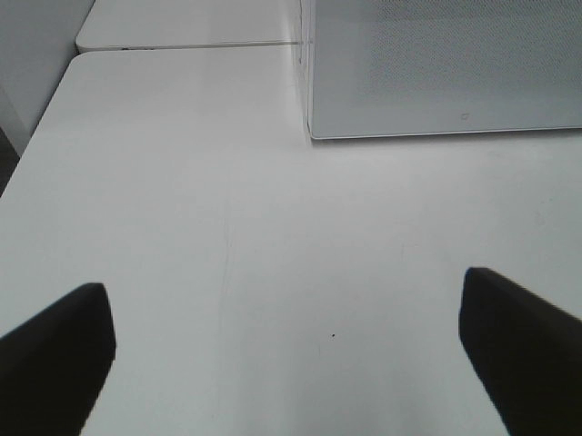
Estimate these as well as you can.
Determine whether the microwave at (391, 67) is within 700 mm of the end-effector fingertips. Yes
